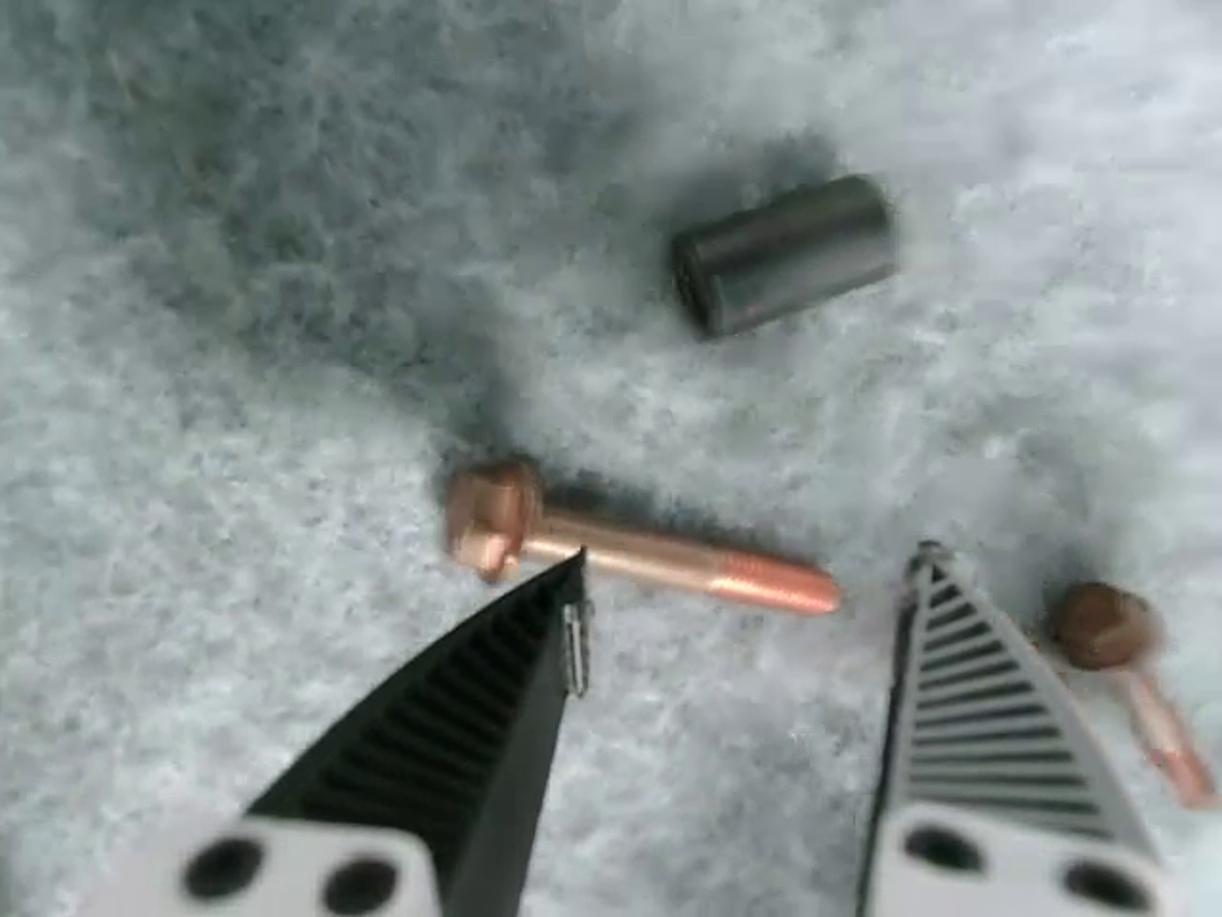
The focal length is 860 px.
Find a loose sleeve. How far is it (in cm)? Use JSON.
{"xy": [783, 255], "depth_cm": 13.5}
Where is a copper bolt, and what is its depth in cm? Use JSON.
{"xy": [640, 554], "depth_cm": 14.6}
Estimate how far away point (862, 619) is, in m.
0.170
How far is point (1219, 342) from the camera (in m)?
0.186
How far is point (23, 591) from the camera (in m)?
0.124
